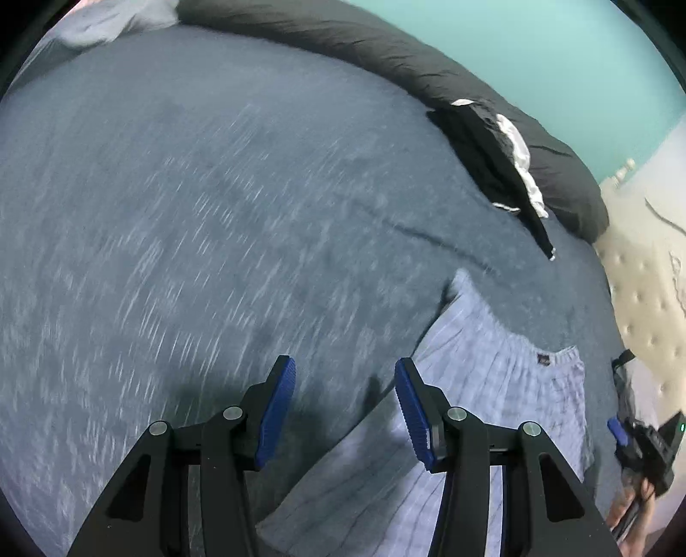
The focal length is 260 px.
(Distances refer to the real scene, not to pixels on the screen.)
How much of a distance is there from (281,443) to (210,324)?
0.069m

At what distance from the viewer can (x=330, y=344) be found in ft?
0.485

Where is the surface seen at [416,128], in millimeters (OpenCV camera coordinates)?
(139, -317, 427)

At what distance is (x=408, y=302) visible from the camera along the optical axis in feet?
0.627

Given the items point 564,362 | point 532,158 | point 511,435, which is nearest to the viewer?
point 511,435

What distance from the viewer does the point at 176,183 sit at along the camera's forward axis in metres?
0.147

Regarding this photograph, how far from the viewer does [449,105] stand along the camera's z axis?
51.0 centimetres

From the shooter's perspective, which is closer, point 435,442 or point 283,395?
point 435,442

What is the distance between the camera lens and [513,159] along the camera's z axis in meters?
0.565

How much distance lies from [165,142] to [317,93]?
10.64 inches

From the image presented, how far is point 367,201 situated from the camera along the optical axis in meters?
0.227

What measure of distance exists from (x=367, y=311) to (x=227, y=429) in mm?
119

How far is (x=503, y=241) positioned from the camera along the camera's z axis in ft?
1.158

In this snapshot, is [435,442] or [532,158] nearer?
[435,442]

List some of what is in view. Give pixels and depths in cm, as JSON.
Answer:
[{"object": "grey-blue bed cover", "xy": [215, 214], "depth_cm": 15.0}]

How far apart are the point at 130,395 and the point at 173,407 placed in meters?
0.024

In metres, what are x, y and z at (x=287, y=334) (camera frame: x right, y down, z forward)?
(-0.030, 0.022, 0.139)

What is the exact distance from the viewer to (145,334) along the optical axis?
0.338 feet
